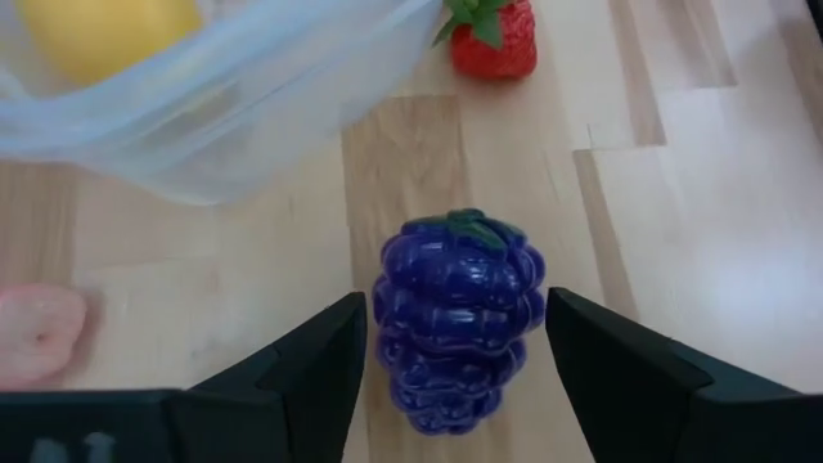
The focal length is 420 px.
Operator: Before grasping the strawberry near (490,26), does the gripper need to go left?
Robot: nope
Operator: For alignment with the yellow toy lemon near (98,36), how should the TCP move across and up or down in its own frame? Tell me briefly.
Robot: Move the gripper 97 mm left and 68 mm up.
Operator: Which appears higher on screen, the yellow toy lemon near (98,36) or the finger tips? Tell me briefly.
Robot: The yellow toy lemon near (98,36) is higher in the shot.
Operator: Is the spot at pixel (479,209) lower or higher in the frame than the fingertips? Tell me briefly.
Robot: In the frame, the spot at pixel (479,209) appears higher than the fingertips.
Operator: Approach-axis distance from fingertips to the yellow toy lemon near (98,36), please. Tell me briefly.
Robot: 28 mm in the pointing direction.
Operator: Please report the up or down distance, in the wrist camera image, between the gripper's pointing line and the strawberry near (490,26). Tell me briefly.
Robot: I'd say 75 mm up.
